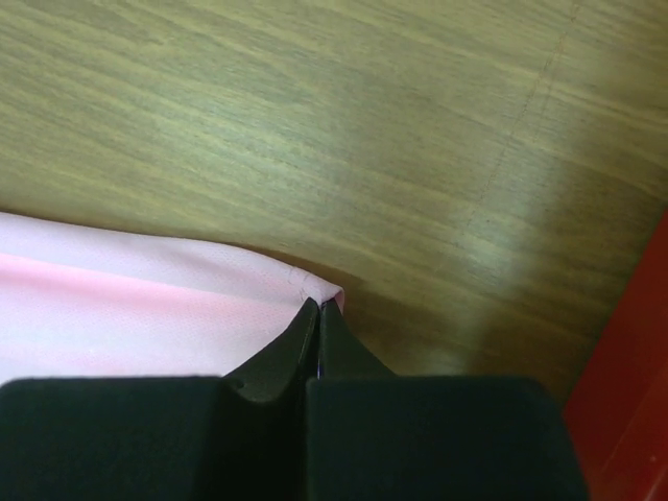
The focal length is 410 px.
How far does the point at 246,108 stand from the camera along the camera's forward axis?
0.523 feet

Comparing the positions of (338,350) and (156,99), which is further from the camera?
(156,99)

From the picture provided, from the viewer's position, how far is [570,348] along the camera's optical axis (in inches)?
5.84

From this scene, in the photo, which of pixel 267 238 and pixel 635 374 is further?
pixel 267 238

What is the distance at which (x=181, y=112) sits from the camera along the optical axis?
0.17 metres

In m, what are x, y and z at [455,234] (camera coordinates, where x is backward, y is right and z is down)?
(-0.151, 0.044, -0.007)

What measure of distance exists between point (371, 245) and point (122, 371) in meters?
0.13

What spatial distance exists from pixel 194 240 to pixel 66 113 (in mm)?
81

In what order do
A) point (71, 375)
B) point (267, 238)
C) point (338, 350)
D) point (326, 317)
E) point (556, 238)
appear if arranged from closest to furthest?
point (338, 350), point (326, 317), point (556, 238), point (267, 238), point (71, 375)

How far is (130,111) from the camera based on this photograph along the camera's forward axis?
170mm

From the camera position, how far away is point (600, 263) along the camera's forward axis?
0.14 meters

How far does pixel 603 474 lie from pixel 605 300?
0.219 ft

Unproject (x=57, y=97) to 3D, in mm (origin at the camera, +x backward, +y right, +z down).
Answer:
(-176, -121, -67)

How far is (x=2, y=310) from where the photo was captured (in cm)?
19.1

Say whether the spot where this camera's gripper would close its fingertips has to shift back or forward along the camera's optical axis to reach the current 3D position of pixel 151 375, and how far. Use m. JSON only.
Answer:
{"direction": "forward", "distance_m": 0.034}

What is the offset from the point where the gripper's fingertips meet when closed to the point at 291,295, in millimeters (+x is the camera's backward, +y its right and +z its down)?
(-16, -12, -2)

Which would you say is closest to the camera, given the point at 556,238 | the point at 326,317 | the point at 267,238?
the point at 326,317

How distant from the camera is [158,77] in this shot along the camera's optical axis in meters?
0.17

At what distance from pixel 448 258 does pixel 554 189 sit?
0.04 meters

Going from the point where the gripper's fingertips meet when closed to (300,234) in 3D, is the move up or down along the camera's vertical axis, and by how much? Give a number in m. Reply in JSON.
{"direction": "up", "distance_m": 0.027}

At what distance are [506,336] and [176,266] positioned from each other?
13.4 centimetres

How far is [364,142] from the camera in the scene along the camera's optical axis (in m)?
0.15

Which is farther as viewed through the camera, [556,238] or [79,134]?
[79,134]

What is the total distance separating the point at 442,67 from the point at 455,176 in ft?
0.13

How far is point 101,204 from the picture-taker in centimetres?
17.9

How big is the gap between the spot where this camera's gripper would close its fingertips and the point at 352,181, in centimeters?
4.9

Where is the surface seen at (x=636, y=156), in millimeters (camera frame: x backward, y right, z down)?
(-135, 100, -32)
